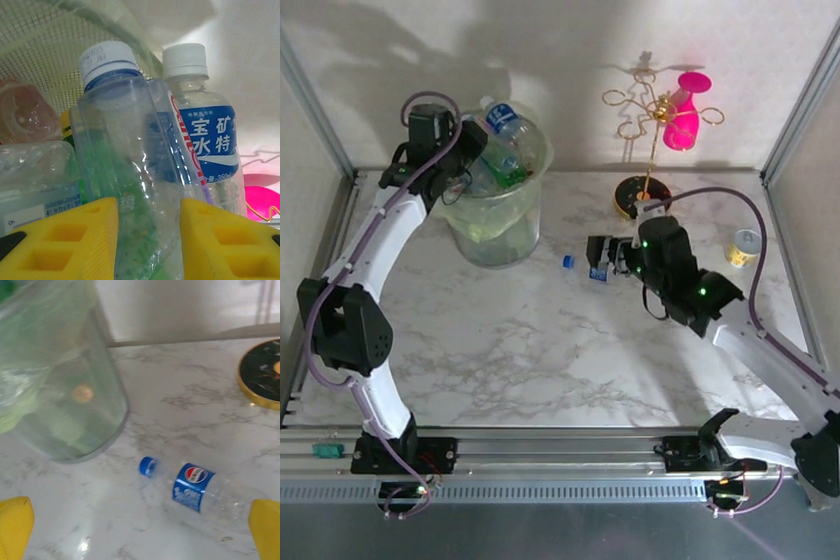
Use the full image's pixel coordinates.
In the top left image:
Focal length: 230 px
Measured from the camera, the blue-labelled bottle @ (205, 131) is 0.142 m away.
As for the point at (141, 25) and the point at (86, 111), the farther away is the point at (141, 25).
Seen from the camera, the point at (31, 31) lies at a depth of 0.243 m.
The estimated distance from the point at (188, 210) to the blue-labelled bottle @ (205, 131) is 0.073 m.
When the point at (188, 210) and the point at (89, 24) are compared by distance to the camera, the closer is the point at (188, 210).
